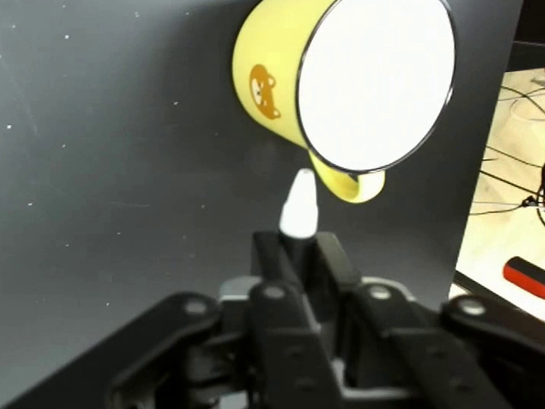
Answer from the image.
Q: Give an estimate of the distance between the cup located at column 278, row 56 and point column 173, row 213.
A: about 12.4 cm
Q: Give an estimate of the distance between point column 210, row 251 and point column 361, row 300.
A: about 24.8 cm
Q: Give an estimate of the distance between point column 499, row 155 and point column 75, row 193.
A: about 145.0 cm
